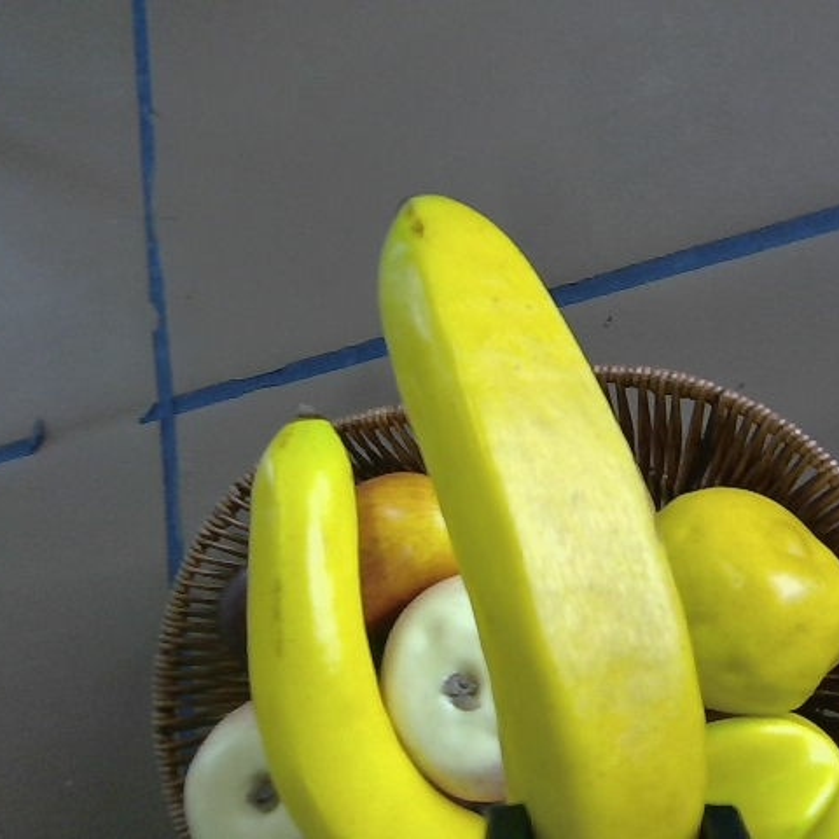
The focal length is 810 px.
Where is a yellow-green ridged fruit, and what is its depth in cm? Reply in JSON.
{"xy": [546, 506], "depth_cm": 12.6}
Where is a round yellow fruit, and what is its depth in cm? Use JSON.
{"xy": [768, 595], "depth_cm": 24.8}
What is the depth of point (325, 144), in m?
0.423
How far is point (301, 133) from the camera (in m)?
0.430
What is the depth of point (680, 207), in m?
0.358
